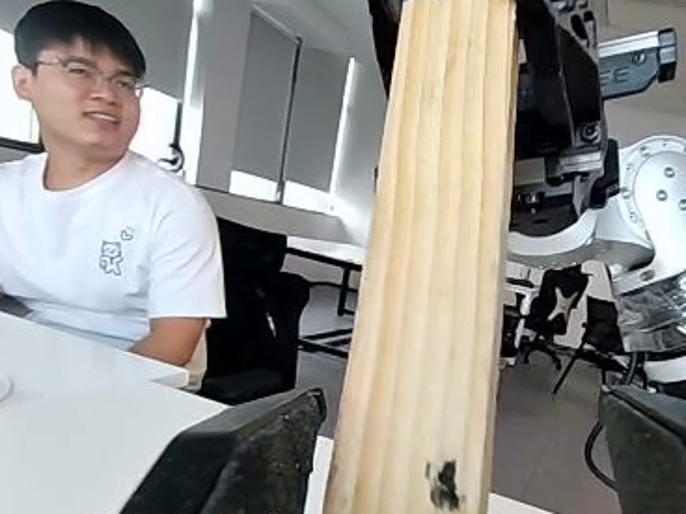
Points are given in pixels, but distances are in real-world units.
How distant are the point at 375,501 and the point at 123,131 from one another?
1.087m

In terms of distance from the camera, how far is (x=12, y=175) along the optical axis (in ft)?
3.728

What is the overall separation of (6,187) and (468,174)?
3.829 feet

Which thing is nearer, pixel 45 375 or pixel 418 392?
pixel 418 392

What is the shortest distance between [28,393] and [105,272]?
0.390 metres

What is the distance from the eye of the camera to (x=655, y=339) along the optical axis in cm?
27.8

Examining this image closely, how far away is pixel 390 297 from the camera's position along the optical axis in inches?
4.48

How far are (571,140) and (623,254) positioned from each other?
9.9 centimetres

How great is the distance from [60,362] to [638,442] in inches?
36.10

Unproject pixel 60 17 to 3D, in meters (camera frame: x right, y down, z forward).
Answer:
(-0.432, -0.363, 1.081)

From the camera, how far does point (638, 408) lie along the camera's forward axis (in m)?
0.073

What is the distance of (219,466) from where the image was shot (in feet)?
0.217

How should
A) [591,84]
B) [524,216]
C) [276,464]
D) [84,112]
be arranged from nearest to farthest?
[276,464]
[591,84]
[524,216]
[84,112]

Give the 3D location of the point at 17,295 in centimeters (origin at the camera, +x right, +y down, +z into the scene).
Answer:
(-55.5, 7.8, 111.3)

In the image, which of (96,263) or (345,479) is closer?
(345,479)

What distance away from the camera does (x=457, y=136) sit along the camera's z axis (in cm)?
13.0

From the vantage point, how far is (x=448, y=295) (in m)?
0.110

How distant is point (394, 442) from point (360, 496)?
1.1cm

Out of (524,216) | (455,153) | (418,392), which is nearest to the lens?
(418,392)

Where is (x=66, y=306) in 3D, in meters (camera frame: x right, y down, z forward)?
(-0.470, 0.095, 1.089)

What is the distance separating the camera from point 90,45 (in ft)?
3.530

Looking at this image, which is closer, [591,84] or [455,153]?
[455,153]

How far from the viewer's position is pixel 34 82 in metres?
1.078
